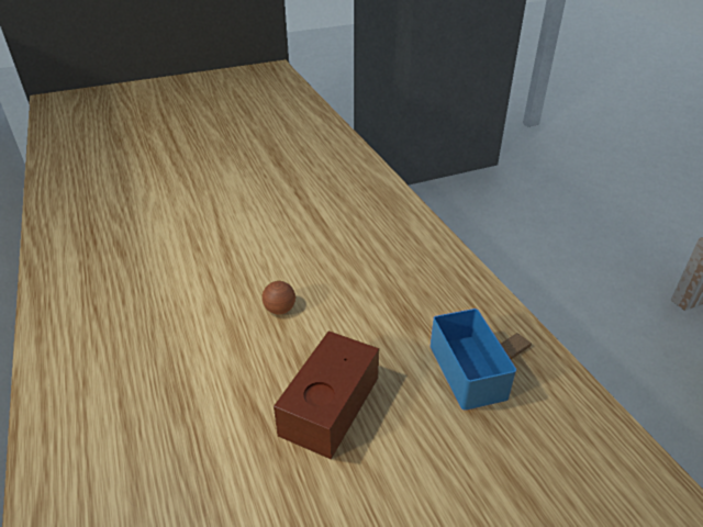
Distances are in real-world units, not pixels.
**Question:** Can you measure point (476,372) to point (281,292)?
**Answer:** 332 mm

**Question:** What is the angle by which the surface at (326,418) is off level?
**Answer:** 1 deg

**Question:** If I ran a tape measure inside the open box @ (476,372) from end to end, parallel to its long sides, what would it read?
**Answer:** 129 mm

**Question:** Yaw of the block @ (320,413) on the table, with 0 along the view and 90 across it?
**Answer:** 26 deg

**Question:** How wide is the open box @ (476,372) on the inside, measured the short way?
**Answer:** 70 mm

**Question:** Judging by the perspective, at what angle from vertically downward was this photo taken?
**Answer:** 52 deg

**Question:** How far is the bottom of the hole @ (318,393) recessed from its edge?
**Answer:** 6 mm

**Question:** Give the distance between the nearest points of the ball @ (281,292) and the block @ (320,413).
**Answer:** 117 mm

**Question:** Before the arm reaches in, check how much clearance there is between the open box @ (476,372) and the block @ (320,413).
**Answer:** 98 mm

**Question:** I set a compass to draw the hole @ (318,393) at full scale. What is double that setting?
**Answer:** 41 mm

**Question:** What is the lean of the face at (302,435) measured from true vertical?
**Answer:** 0 deg

